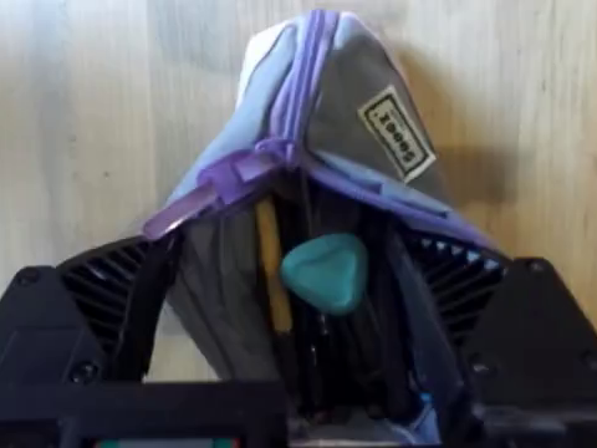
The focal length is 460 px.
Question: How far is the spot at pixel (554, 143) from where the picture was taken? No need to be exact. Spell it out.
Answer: two hundred forty-four millimetres

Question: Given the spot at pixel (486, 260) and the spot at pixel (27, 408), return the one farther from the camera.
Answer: the spot at pixel (486, 260)

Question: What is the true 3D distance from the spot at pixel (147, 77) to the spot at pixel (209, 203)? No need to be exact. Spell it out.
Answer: one hundred nine millimetres

